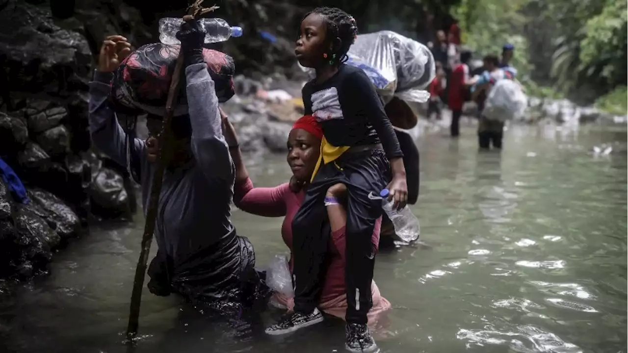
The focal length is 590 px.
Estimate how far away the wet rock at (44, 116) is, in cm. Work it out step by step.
Edges: (25, 113), (67, 113)
Real span ≈ 29.6 cm
Span in pixels = 67 − 25 = 42 px
Depth = focal length × real span ÷ span in pixels = 590 × 29.6 ÷ 42 = 415.8 cm
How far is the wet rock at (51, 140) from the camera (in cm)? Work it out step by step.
Edges: (36, 139), (70, 139)
Real span ≈ 23.8 cm
Span in pixels = 70 − 36 = 34 px
Depth = focal length × real span ÷ span in pixels = 590 × 23.8 ÷ 34 = 413.0 cm
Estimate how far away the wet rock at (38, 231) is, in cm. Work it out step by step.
Edges: (20, 204), (42, 264)
Real span ≈ 37.6 cm
Span in pixels = √((42 − 20)² + (264 − 204)²) = 64 px
Depth = focal length × real span ÷ span in pixels = 590 × 37.6 ÷ 64 = 346.6 cm
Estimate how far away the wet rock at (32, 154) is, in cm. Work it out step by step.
Edges: (17, 158), (50, 158)
Real span ≈ 22.0 cm
Span in pixels = 50 − 17 = 33 px
Depth = focal length × real span ÷ span in pixels = 590 × 22.0 ÷ 33 = 393.3 cm
